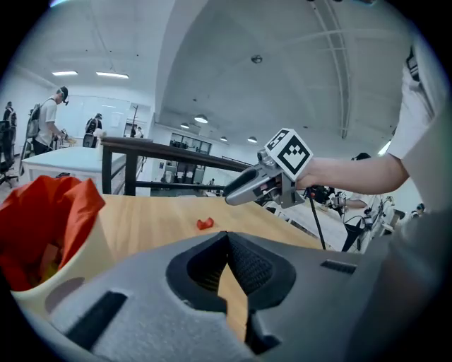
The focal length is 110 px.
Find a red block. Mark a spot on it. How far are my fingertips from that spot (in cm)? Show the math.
Where the fingertips would meet: at (233, 228), depth ≈ 11.0 cm
Red block: at (205, 223), depth ≈ 40.1 cm
Ahead = object depth − fingertip depth = 40.1 − 11.0 = 29.1 cm
Right of the fingertips ≈ -9.1 cm
Down from the fingertips ≈ 11.9 cm
Total distance = √(ahead² + right² + down²) = √(29.1² + (-9.1)² + 11.9²) = 32.7 cm
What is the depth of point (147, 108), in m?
3.21
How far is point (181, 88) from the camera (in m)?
2.92
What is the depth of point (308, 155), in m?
0.16
